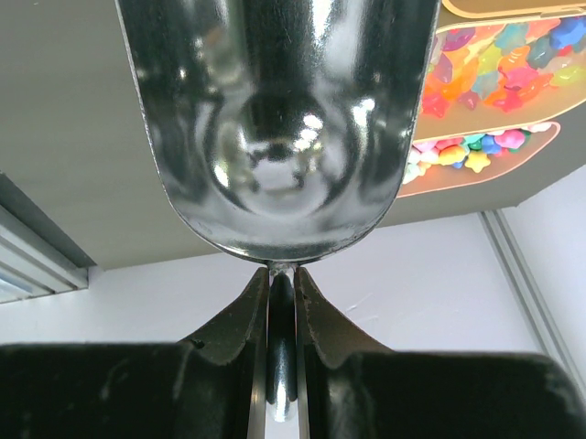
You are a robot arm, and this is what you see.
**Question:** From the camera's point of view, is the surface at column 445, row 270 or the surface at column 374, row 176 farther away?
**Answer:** surface at column 445, row 270

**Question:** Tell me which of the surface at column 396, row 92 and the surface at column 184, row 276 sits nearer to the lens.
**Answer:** surface at column 396, row 92

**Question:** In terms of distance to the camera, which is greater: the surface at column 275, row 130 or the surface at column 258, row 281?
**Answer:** surface at column 258, row 281

